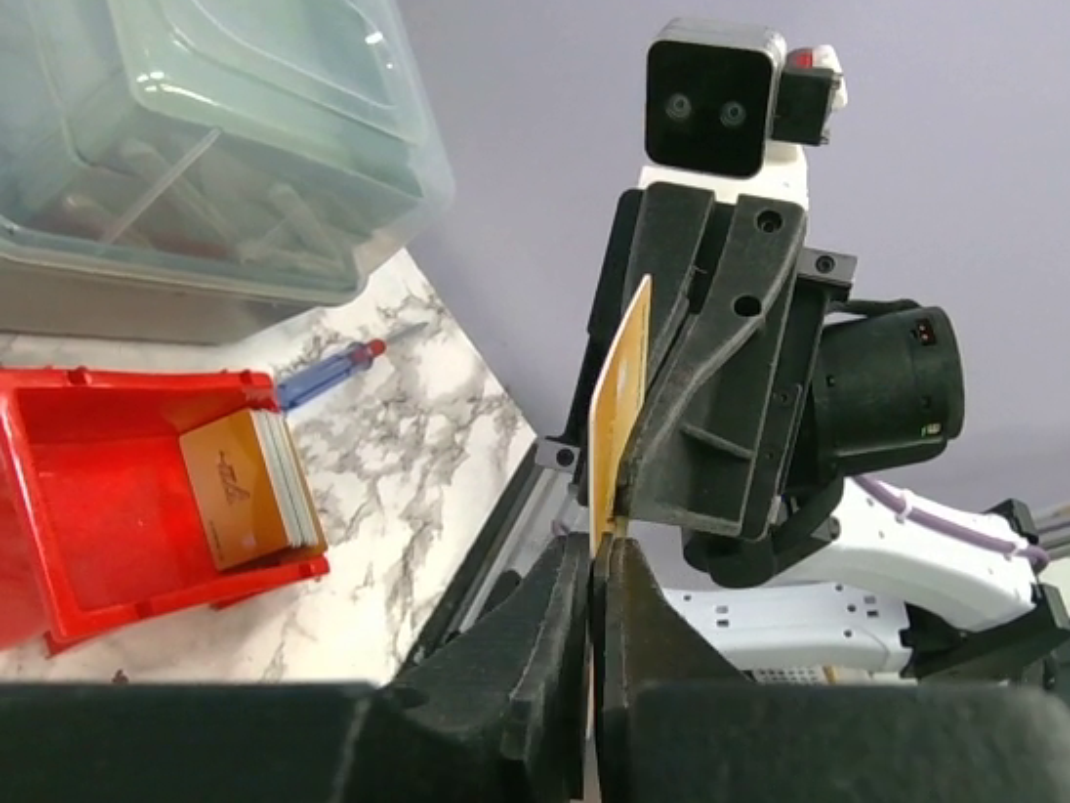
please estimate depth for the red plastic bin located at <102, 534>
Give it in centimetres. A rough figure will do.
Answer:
41
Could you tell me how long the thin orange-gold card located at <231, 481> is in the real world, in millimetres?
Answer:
83
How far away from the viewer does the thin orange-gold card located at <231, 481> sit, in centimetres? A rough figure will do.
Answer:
45
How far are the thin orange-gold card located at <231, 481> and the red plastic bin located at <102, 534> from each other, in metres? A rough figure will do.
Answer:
0.07
